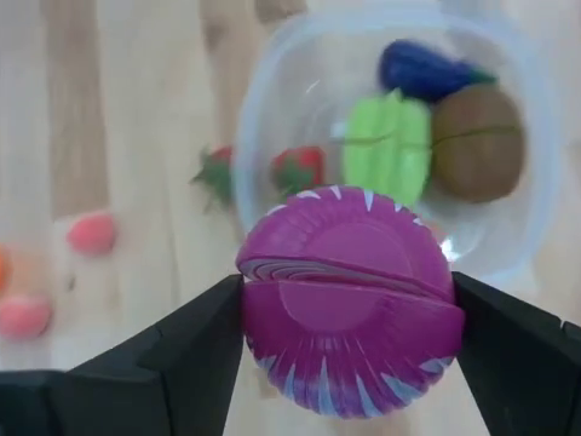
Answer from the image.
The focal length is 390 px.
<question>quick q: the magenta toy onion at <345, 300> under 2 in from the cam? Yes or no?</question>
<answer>No</answer>
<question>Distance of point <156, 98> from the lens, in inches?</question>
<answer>I'd estimate 12 in.</answer>
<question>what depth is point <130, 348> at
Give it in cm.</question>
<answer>Depth: 7 cm.</answer>
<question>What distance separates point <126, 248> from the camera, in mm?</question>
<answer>Roughly 277 mm.</answer>
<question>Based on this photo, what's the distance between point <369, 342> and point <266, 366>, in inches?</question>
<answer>The distance is about 1 in.</answer>
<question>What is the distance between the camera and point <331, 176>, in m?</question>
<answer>Close to 0.26 m.</answer>
